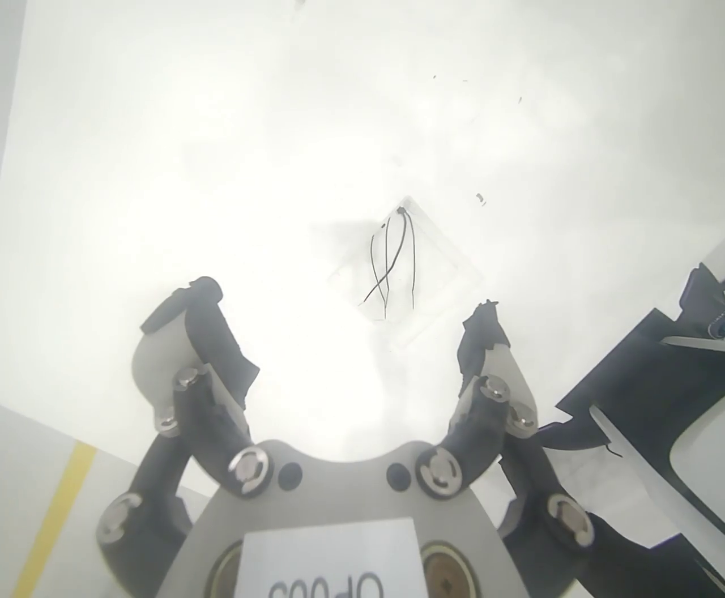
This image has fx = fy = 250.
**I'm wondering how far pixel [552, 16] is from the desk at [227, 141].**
Around 10.7 inches

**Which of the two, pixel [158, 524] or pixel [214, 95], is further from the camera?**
Pixel [214, 95]

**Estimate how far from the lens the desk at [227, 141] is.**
Around 8.7 inches

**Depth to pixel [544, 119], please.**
Around 8.2 inches

